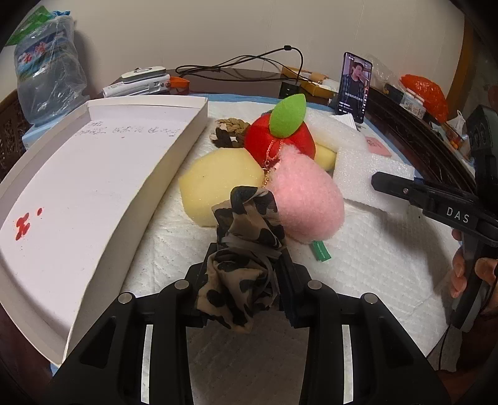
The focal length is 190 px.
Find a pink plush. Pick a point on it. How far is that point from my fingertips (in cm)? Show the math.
Where the fingertips would meet: at (246, 253), depth ≈ 13.1 cm
Pink plush: at (303, 199), depth ≈ 12.1 cm
Forward = object depth − fingertip depth = 12.1 − 13.1 = -1.0 cm
Right of the fingertips ≈ 3.7 cm
Down from the fingertips ≈ -3.7 cm
Total distance = √(forward² + right² + down²) = √((-1.0)² + 3.7² + (-3.7)²) = 5.3 cm
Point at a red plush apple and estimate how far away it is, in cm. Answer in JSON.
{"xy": [279, 137], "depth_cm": 16.2}
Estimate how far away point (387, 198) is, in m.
0.15
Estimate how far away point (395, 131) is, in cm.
59.7
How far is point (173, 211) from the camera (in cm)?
15.3
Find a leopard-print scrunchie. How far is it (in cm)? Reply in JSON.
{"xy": [243, 280], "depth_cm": 7.3}
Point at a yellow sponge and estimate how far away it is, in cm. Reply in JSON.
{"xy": [218, 184], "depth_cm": 13.1}
